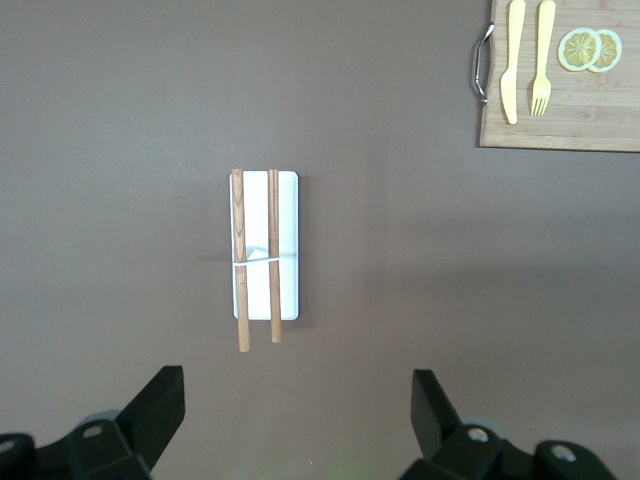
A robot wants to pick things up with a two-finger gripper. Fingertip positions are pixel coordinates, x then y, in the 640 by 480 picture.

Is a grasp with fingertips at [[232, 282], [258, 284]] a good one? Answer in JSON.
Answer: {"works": true}

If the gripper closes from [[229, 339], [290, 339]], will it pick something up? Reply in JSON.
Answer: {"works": false, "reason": "off_balance"}

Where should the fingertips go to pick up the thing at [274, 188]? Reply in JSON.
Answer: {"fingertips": [[227, 254], [288, 232]]}

